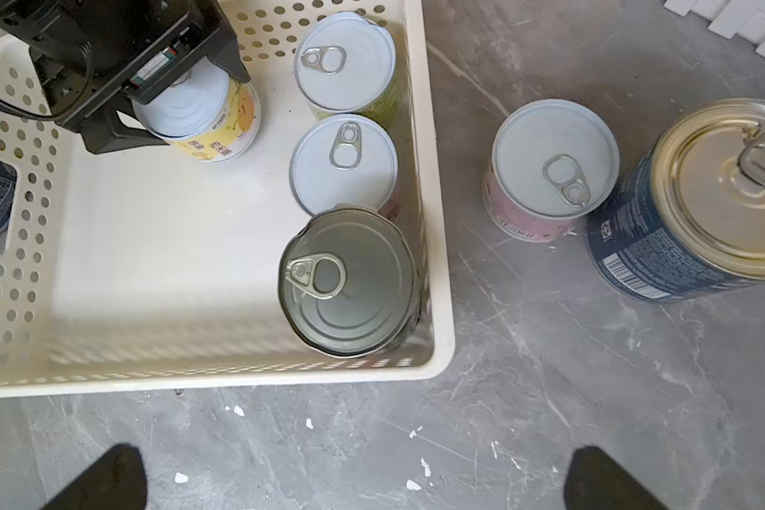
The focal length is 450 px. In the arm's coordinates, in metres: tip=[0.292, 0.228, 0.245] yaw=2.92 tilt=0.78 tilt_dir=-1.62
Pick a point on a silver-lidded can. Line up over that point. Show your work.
Silver-lidded can: at (347, 280)
Going straight down, the gripper lands at: (400, 396)
Offset right in the image: about -0.021 m
Offset up in the image: about 0.060 m
Image right, in the arm's axes = (cos(yaw), sin(yaw)) = (cos(2.92), sin(2.92)) = (-0.976, 0.220)
Image up, in the arm's axes = (-sin(yaw), cos(yaw)) = (-0.220, -0.976)
Move = offset right * image right + offset up * image up = -0.021 * (-0.976, 0.220) + 0.060 * (-0.220, -0.976) = (0.007, -0.063) m
New position = tip + move = (0.292, 0.228) + (0.007, -0.063) = (0.299, 0.165) m
Distance to move = sqrt(0.007^2 + (-0.063)^2) = 0.063 m
Already lined up (within 0.02 m)? 0.063 >= 0.02, so no
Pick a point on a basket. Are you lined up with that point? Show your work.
Basket: at (177, 382)
Going straight down, the gripper lands at: (400, 396)
Offset right in the image: about -0.125 m
Offset up in the image: about 0.010 m
Image right, in the arm's axes = (cos(yaw), sin(yaw)) = (cos(2.92), sin(2.92)) = (-0.976, 0.220)
Image up, in the arm's axes = (-sin(yaw), cos(yaw)) = (-0.220, -0.976)
Move = offset right * image right + offset up * image up = -0.125 * (-0.976, 0.220) + 0.010 * (-0.220, -0.976) = (0.120, -0.037) m
New position = tip + move = (0.292, 0.228) + (0.120, -0.037) = (0.412, 0.191) m
Distance to move = sqrt(0.120^2 + (-0.037)^2) = 0.126 m
Lined up (within 0.02 m)? 0.126 >= 0.02, so no
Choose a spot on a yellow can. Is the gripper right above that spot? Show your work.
Yellow can: at (211, 123)
Going straight down, the gripper lands at: (400, 396)
Offset right in the image: about -0.125 m
Offset up in the image: about 0.171 m
Image right, in the arm's axes = (cos(yaw), sin(yaw)) = (cos(2.92), sin(2.92)) = (-0.976, 0.220)
Image up, in the arm's axes = (-sin(yaw), cos(yaw)) = (-0.220, -0.976)
Move = offset right * image right + offset up * image up = -0.125 * (-0.976, 0.220) + 0.171 * (-0.220, -0.976) = (0.084, -0.194) m
New position = tip + move = (0.292, 0.228) + (0.084, -0.194) = (0.376, 0.034) m
Distance to move = sqrt(0.084^2 + (-0.194)^2) = 0.211 m
Lined up (within 0.02 m)? 0.211 >= 0.02, so no
